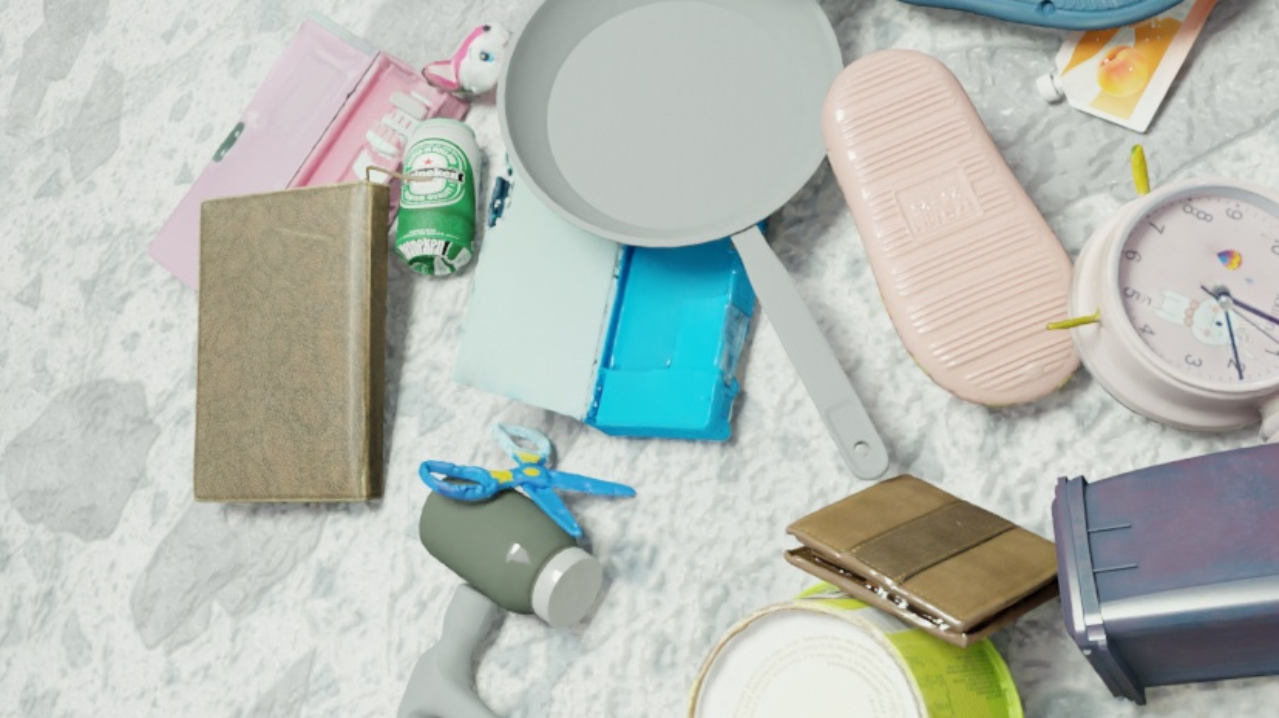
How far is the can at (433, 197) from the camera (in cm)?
96.5
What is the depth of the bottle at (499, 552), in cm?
81.5
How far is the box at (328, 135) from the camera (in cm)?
105.3
